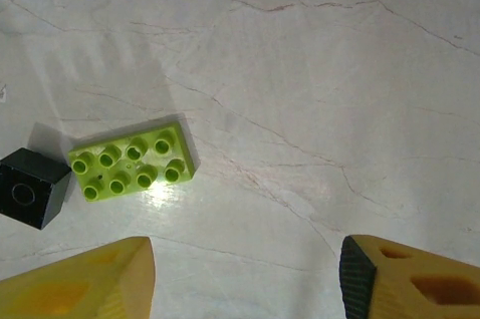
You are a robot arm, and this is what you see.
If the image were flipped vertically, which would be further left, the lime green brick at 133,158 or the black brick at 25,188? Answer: The black brick.
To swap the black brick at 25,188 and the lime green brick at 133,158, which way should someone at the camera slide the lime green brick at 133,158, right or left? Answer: Left.
